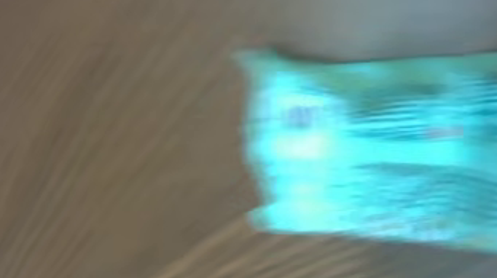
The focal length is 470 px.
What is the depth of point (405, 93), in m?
0.201
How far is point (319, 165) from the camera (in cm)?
22.7
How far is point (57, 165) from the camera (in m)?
0.301
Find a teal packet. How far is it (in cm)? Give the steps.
Position in the image: (411, 149)
Opposite edges: (427, 59), (431, 242)
Span in the image = sqrt((431 - 427)^2 + (242 - 59)^2) = 183 px
Physical span: about 8.1 cm
Depth = focal length * physical span / span in the image = 470 * 8.1 / 183 = 20.8 cm
